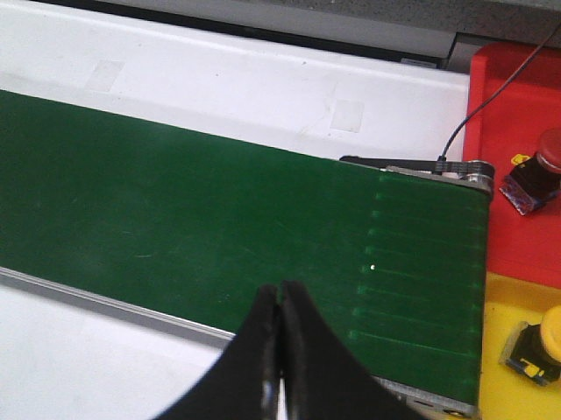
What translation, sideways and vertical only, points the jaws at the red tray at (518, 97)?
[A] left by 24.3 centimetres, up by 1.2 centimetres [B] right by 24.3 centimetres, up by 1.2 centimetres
B
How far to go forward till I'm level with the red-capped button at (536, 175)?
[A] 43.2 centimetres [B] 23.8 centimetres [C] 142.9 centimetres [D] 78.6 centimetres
B
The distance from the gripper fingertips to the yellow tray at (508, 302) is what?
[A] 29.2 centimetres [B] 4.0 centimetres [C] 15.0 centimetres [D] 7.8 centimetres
A
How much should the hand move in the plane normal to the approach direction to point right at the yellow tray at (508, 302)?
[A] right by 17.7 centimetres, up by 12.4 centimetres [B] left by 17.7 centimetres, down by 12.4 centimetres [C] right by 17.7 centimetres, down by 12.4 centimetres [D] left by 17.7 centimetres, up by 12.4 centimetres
C
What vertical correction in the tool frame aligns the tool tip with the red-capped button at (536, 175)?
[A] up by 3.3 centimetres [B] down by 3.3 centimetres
B
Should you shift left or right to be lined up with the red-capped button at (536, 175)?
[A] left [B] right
B
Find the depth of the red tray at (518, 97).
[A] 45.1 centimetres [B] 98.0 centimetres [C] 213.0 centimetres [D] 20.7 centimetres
A
